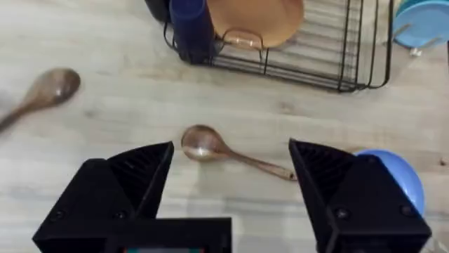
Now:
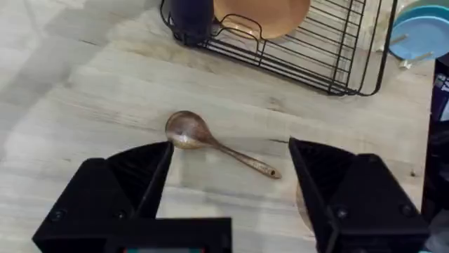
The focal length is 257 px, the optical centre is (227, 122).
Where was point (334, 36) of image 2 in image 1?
[336, 35]
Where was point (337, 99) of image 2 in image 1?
[349, 95]
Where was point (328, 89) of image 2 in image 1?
[338, 87]
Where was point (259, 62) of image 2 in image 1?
[264, 70]
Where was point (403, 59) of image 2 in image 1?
[411, 47]
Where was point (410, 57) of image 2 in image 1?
[419, 45]
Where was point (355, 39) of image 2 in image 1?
[358, 34]
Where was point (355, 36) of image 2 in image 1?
[357, 31]
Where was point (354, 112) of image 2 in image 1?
[368, 106]
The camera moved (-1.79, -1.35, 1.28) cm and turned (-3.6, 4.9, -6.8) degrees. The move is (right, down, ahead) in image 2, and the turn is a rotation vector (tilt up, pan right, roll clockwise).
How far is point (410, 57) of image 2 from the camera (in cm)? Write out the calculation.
In image 1: (419, 45)
Lens distortion: small
With the camera's turn undone = (419, 45) rotated by (3.6, -4.9, 6.8) degrees = (398, 53)
Disparity in x = 398 - 410 = -12 px
Pixels from centre = 398 - 227 = 171 px
Depth = (focal length * move right - pixels from centre * move ahead) / disparity = (257 * (-1.79) - 171 * 1.28) / (-12) = (-460.03 - 218.88) / (-12) = -678.91 / (-12) = 56.6 cm
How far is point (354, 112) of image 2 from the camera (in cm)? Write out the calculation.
In image 1: (368, 106)
Lens distortion: small
With the camera's turn undone = (368, 106) rotated by (3.6, -4.9, 6.8) degrees = (343, 106)
Disparity in x = 343 - 354 = -11 px
Pixels from centre = 343 - 227 = 116 px
Depth = (focal length * move right - pixels from centre * move ahead) / disparity = (257 * (-1.79) - 116 * 1.28) / (-11) = (-460.03 - 148.48) / (-11) = -608.51 / (-11) = 55.3 cm
